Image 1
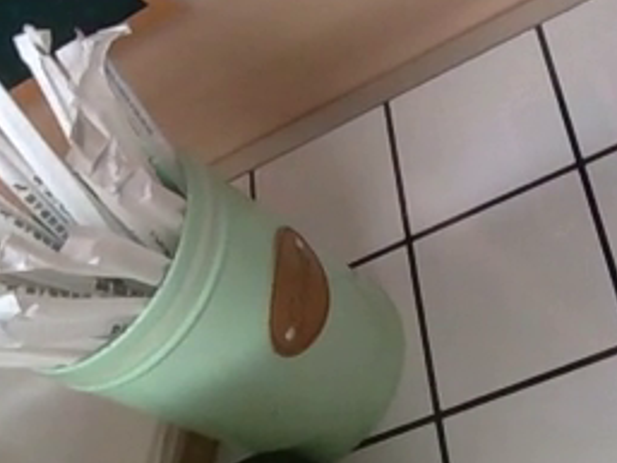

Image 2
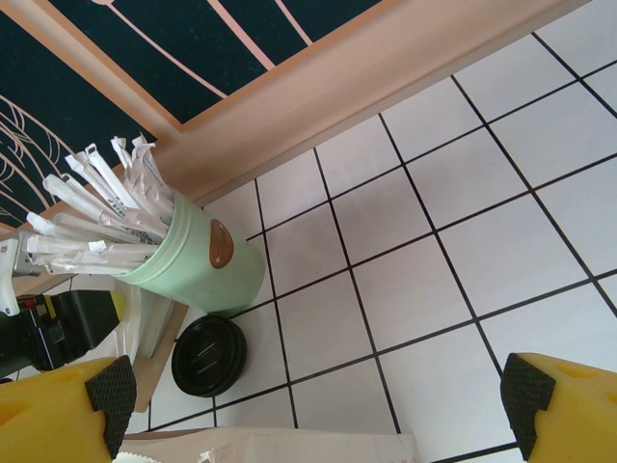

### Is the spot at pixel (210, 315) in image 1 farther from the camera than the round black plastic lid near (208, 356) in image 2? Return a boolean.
False

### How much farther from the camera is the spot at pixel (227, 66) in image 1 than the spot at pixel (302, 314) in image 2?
147 millimetres.

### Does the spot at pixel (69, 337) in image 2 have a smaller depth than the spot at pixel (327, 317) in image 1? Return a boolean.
True

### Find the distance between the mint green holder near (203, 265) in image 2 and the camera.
396 millimetres.

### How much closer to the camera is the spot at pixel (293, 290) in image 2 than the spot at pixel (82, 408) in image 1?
80 millimetres.

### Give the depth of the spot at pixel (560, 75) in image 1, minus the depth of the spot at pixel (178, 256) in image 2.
118 millimetres.

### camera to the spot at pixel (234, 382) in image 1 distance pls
401 millimetres.

